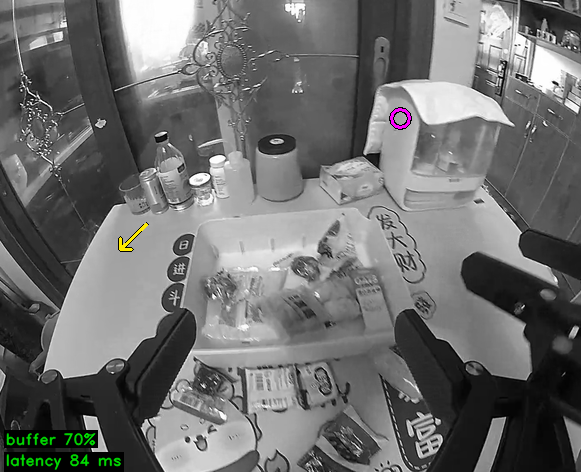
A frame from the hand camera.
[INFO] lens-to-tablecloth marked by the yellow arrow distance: 54.6 centimeters
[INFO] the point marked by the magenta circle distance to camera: 48.6 centimeters
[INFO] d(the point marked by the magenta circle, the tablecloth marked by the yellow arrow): 69.9 centimeters
